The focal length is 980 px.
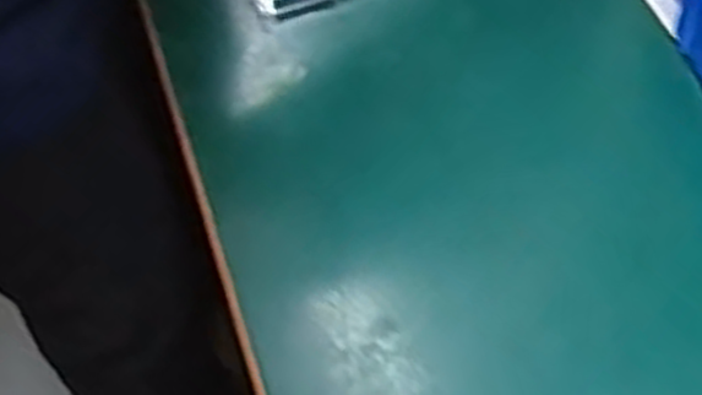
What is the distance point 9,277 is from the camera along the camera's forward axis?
32.03 inches

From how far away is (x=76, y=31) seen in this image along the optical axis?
0.683 m

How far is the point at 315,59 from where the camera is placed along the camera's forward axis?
0.652 metres

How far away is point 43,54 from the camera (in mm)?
666

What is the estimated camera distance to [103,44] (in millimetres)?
706

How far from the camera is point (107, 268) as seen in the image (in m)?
0.848

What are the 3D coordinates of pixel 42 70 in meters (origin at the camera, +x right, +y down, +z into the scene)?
(-0.214, -0.088, 0.672)

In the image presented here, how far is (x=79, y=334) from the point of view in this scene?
91.7 centimetres

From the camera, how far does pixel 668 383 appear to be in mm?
498

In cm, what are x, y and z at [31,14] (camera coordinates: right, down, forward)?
(-21.1, -12.1, 63.6)

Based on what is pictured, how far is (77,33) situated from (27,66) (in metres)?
0.046

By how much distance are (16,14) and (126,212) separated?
0.759ft

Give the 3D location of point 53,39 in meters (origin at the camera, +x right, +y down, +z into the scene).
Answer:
(-0.205, -0.108, 0.666)

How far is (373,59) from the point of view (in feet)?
2.149

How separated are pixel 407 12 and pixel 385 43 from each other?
25 mm

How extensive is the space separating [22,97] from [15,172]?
6.8 cm
